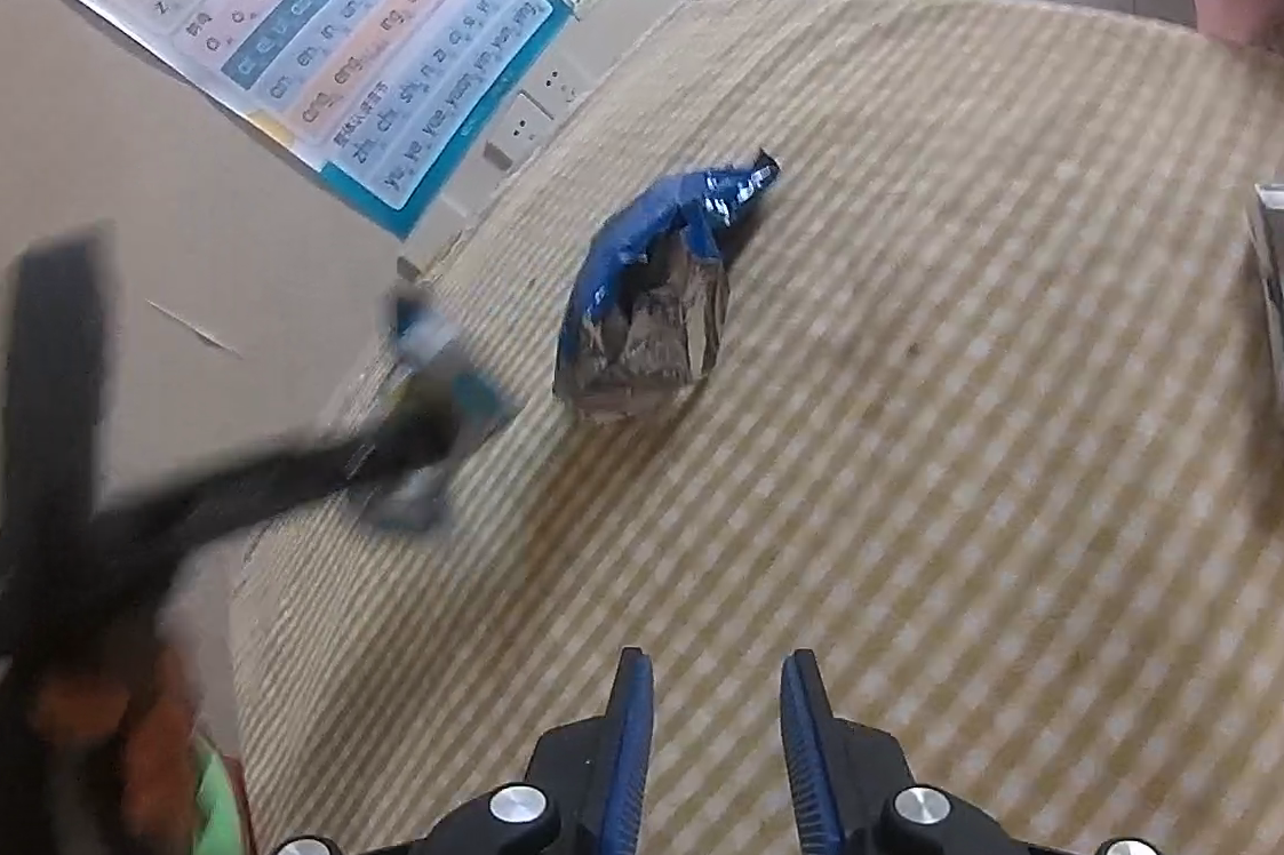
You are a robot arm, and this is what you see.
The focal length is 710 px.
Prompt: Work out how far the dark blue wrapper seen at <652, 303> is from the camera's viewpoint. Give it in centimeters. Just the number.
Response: 20.8

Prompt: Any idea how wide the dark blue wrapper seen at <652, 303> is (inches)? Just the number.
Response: 1.9

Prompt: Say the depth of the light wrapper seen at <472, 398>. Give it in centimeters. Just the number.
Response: 21.3

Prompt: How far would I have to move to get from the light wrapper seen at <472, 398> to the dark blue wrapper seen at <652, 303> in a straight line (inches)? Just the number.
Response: 2.5

